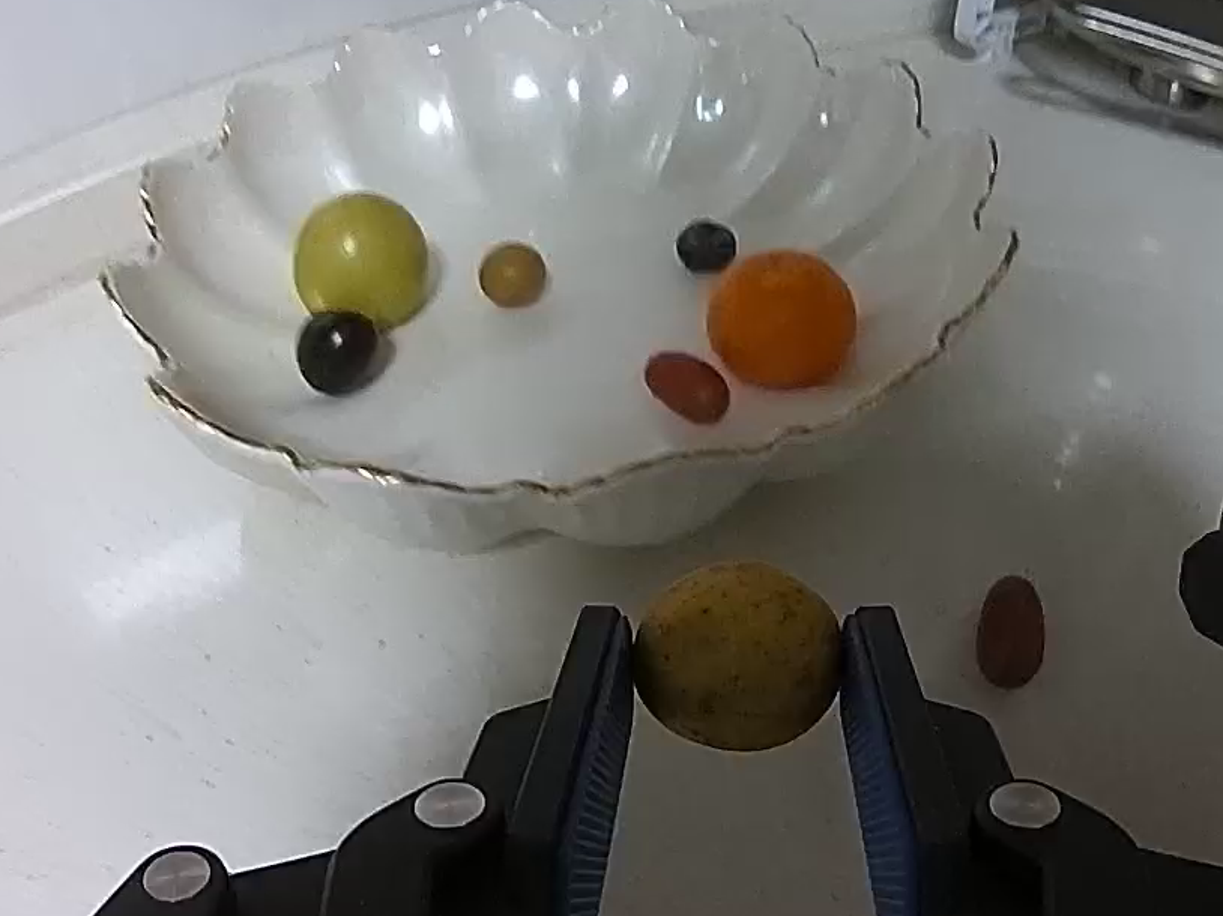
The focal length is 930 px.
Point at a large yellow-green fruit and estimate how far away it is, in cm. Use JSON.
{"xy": [732, 647], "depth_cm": 11.2}
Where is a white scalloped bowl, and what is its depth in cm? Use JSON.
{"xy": [633, 125], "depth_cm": 37.7}
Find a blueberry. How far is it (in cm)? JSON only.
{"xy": [340, 343], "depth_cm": 26.4}
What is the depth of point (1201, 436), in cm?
29.6
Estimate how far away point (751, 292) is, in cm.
27.3
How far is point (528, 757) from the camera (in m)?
0.09
